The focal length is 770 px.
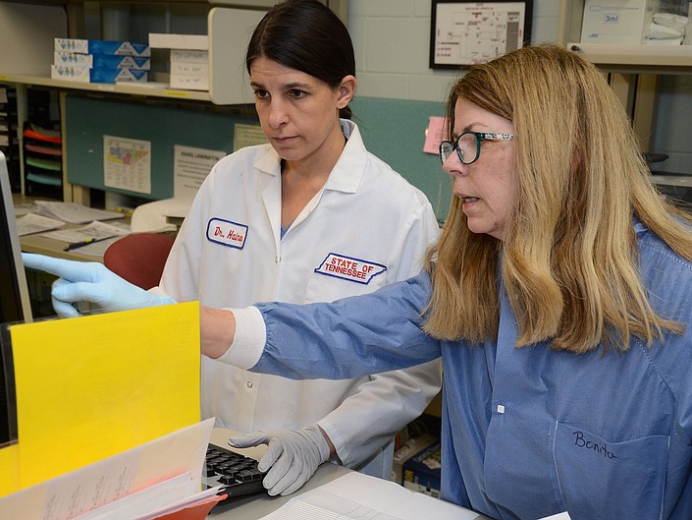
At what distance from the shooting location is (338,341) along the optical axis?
3.94ft

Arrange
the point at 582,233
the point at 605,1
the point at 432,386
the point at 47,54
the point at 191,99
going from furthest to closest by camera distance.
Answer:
the point at 47,54
the point at 191,99
the point at 605,1
the point at 432,386
the point at 582,233

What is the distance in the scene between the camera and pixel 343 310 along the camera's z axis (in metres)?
1.22

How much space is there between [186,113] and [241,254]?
5.43 ft

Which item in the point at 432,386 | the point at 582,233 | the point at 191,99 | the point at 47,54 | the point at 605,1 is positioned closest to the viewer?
the point at 582,233

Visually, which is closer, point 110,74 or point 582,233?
point 582,233

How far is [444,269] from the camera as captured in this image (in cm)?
123

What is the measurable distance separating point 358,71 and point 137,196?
1.17m

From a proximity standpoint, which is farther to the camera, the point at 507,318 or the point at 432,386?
the point at 432,386

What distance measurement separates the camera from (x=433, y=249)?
1.30m

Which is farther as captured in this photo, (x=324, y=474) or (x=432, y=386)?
(x=432, y=386)

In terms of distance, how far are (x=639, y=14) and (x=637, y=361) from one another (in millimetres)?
1255

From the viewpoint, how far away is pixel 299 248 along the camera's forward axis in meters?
1.62

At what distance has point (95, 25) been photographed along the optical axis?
3.47m

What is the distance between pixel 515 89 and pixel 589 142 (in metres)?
0.13

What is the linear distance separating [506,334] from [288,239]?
0.64 m

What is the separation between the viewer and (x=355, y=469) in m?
1.49

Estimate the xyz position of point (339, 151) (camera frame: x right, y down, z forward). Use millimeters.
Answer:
(-15, -239, 1694)

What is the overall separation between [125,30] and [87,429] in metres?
2.95

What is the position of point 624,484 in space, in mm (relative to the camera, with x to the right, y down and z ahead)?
(377, 303, 1032)

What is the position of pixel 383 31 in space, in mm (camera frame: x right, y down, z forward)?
(140, -856, 2877)

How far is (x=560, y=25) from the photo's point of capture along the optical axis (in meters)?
2.04

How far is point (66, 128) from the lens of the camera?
349 centimetres
